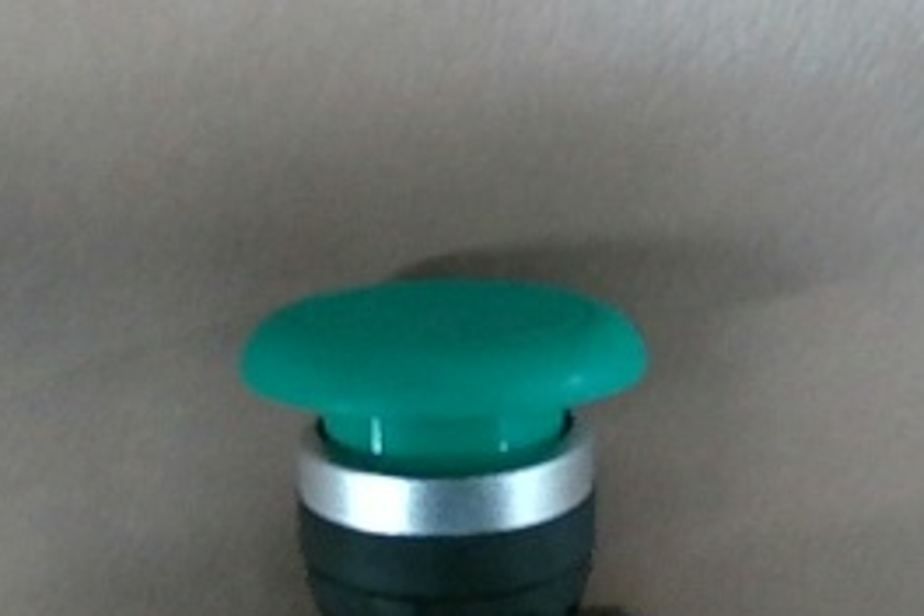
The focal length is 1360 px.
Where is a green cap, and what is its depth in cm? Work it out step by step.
Position in the image: (425, 376)
Edge pixels: (246, 378), (638, 378)
Size in pixels = 638 - 246 = 392 px
Real size: about 3.8 cm
Depth = focal length * real size / size in pixels = 1360 * 3.8 / 392 = 13.2 cm
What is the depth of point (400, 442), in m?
0.129
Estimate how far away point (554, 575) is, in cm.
13.3
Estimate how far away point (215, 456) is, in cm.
15.2
